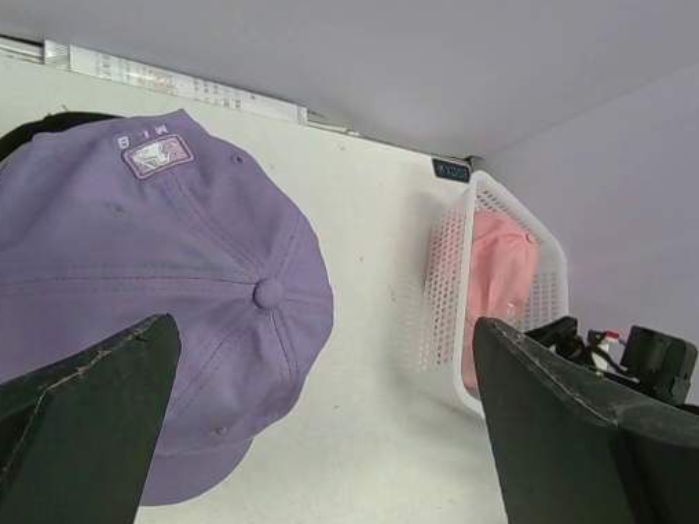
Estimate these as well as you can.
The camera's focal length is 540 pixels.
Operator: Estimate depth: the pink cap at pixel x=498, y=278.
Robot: The depth is 29.8 in.
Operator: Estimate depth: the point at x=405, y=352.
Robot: The depth is 28.6 in.
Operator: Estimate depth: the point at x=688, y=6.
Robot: The depth is 25.4 in.
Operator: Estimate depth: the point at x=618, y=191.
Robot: The depth is 33.5 in.
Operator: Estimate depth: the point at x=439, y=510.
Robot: The depth is 27.2 in.
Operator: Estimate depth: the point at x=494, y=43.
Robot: The depth is 25.8 in.
